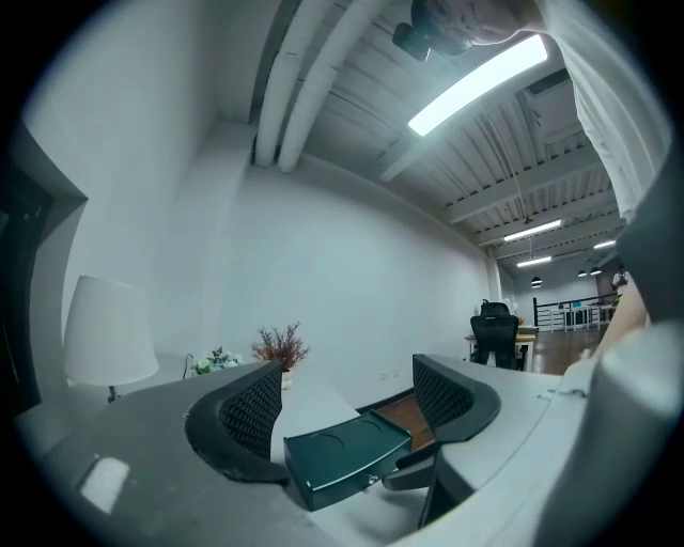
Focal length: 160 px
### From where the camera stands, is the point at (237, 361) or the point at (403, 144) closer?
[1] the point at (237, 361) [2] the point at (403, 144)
[1]

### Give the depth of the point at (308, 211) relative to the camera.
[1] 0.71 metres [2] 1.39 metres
[2]

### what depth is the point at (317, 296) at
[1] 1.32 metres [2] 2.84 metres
[1]

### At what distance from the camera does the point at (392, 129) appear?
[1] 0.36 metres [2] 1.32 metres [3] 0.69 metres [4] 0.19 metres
[2]

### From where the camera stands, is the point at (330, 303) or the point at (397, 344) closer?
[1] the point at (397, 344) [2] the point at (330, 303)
[2]

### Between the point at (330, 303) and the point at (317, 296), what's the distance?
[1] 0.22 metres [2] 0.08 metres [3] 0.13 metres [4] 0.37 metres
[3]

